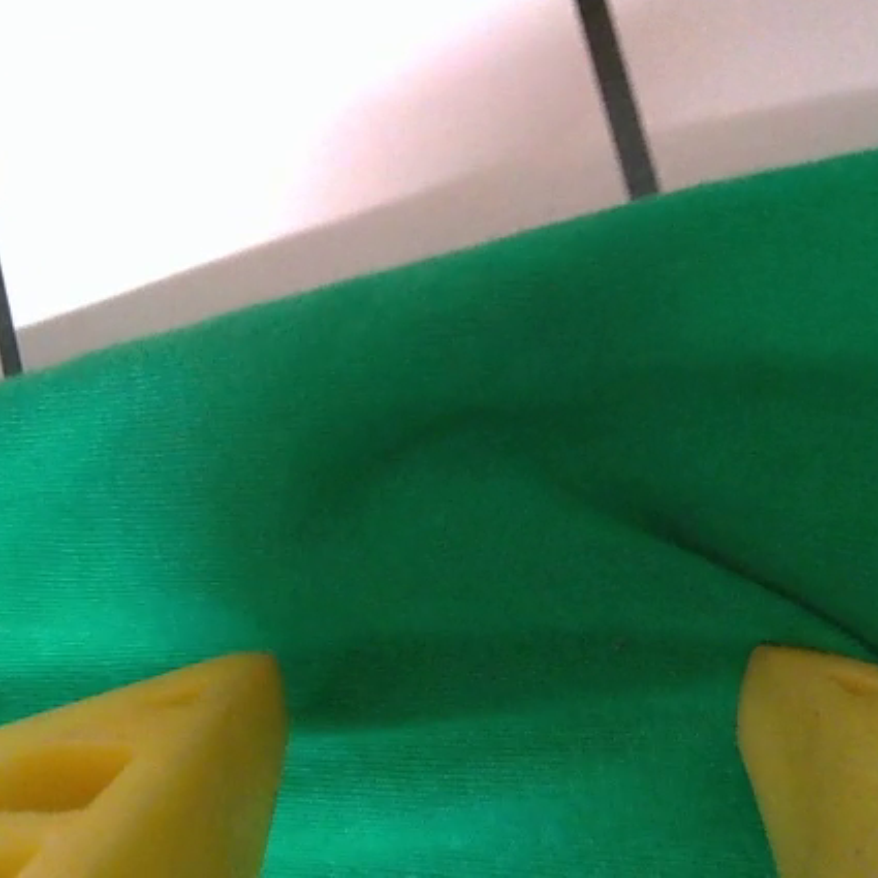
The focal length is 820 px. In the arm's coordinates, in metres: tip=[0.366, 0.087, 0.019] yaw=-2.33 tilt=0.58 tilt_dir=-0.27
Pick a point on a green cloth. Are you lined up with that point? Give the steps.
Green cloth: pixel (511, 486)
Going straight down, the gripper lands at: (522, 686)
Gap right in the picture: about 0.000 m
Gap up in the picture: about 0.023 m
Picture right, in the arm's axes = (cos(yaw), sin(yaw)) = (cos(-2.33), sin(-2.33)) = (-0.688, -0.725)
Picture up, in the arm's axes = (-sin(yaw), cos(yaw)) = (0.725, -0.688)
Move = gap right * picture right + gap up * picture up = 0.000 * (-0.688, -0.725) + 0.023 * (0.725, -0.688) = (0.017, -0.016) m
Goal = tip + move = (0.366, 0.087) + (0.017, -0.016) = (0.383, 0.071) m
Distance to move = sqrt(0.017^2 + (-0.016)^2) = 0.023 m
Lined up (within 0.02 m)? 0.023 >= 0.02, so no
